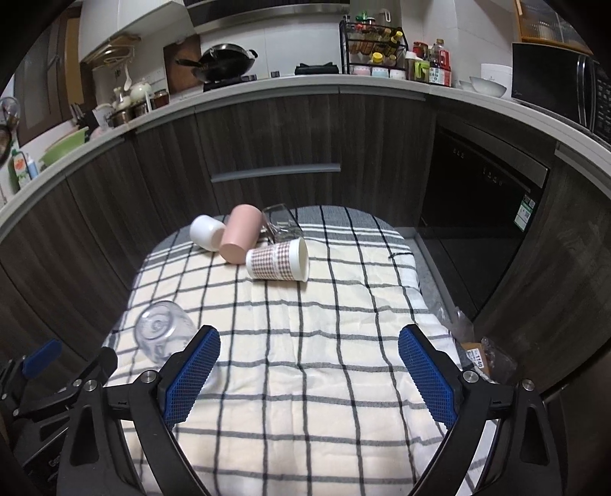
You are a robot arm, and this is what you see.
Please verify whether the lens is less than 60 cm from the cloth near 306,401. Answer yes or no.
yes

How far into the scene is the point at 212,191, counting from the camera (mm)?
1011

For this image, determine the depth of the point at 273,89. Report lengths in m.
0.711

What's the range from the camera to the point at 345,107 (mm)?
762

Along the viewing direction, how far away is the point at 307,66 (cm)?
80.5

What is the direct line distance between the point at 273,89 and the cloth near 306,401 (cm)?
95.7

